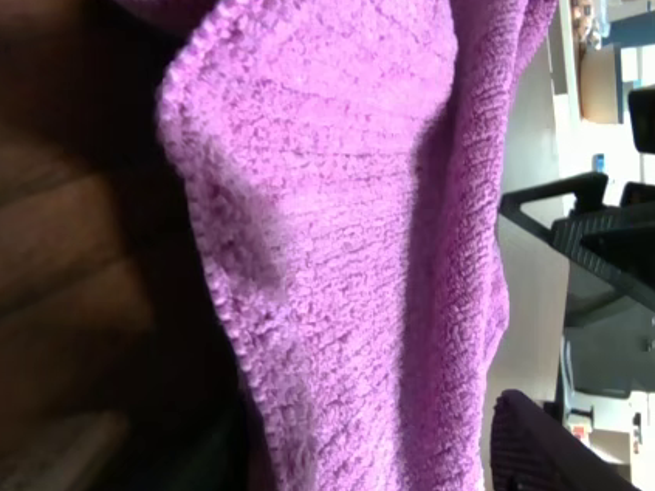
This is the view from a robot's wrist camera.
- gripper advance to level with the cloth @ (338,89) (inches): 2
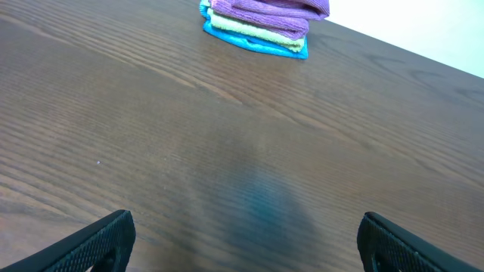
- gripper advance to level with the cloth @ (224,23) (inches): 13
